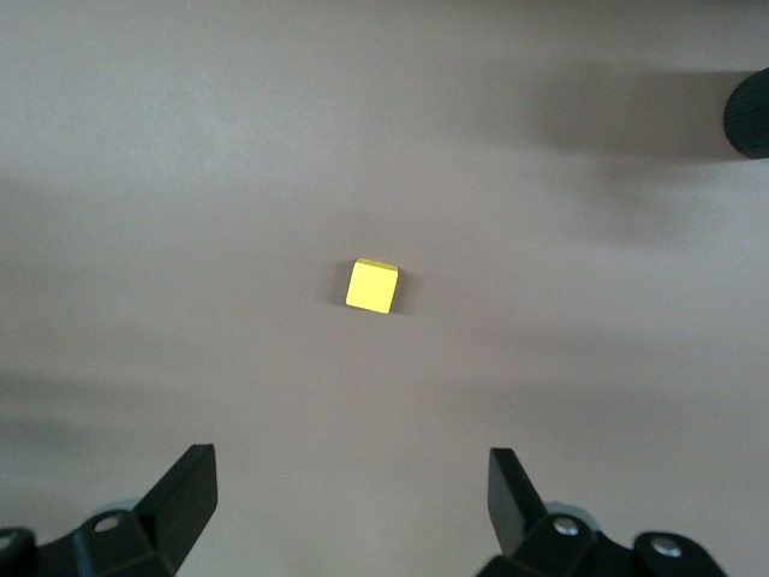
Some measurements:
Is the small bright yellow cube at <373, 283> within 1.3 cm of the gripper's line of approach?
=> No
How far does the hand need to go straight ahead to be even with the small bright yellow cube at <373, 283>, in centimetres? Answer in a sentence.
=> Only counting the approach direction, the small bright yellow cube at <373, 283> is forward of the fingertip plane by 36.1 cm.
